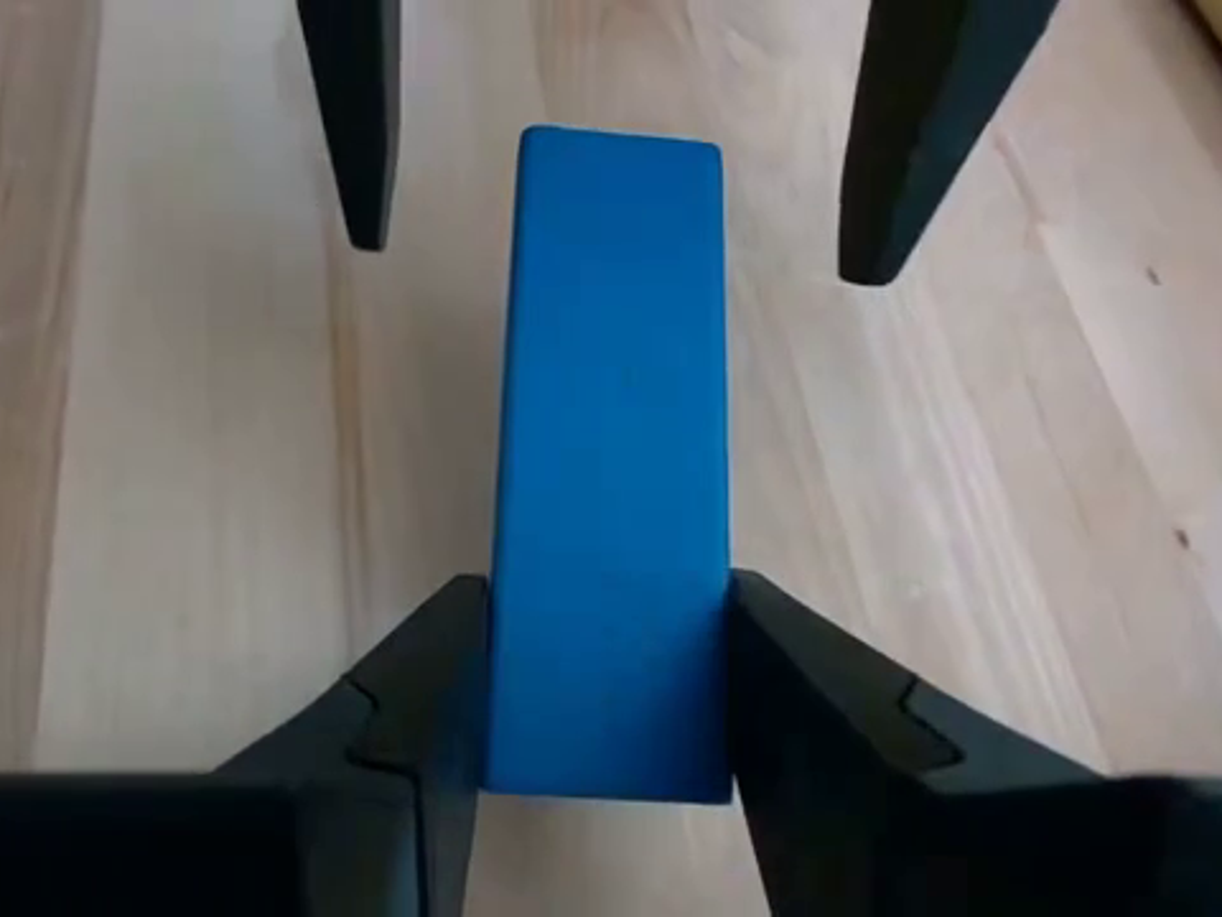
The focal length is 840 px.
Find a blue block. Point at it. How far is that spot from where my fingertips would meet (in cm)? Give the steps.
Where the fingertips would meet: at (609, 604), depth: about 10.9 cm
Blue block: at (612, 480), depth: about 10.3 cm
Ahead = object depth - fingertip depth = 10.3 - 10.9 = -0.6 cm
Right of the fingertips: about 0.0 cm
Down from the fingertips: about -1.6 cm
Total distance = sqrt(ahead^2 + right^2 + down^2) = sqrt((-0.6)^2 + 0.0^2 + (-1.6)^2) = 1.7 cm
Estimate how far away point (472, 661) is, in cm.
8.2
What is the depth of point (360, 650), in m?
0.13
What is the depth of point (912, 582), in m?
0.17
